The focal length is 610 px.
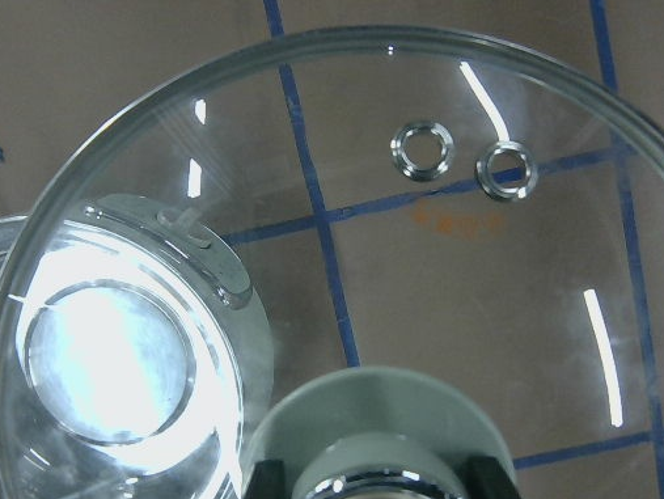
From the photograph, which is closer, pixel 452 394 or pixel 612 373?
pixel 452 394

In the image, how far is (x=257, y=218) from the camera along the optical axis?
47.9cm

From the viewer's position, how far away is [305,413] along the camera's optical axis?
161 millimetres

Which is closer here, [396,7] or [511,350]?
[396,7]

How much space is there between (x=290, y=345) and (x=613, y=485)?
0.296 meters

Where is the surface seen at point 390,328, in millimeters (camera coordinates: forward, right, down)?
(488, 48, 64)

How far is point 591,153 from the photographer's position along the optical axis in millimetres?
465

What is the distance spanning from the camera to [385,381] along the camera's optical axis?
0.540 ft

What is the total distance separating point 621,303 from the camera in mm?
480

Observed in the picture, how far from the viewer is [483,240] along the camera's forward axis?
1.563ft

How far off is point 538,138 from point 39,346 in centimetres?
36.6

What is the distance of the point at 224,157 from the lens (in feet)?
1.535

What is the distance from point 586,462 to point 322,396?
42.2cm

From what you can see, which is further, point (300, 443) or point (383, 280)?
point (383, 280)

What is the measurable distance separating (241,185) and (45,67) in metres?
0.174

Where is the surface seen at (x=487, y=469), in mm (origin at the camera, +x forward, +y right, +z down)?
(143, 37, 53)

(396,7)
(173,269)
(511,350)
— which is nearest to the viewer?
(173,269)

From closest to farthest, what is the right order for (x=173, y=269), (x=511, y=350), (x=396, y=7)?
1. (x=173, y=269)
2. (x=396, y=7)
3. (x=511, y=350)

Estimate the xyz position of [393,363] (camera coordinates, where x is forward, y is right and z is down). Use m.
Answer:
(0.491, 0.050, 0.093)

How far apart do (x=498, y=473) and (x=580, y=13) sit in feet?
1.354

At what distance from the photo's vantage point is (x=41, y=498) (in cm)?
35.8

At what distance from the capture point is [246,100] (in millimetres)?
466

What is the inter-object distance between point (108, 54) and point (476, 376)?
384mm
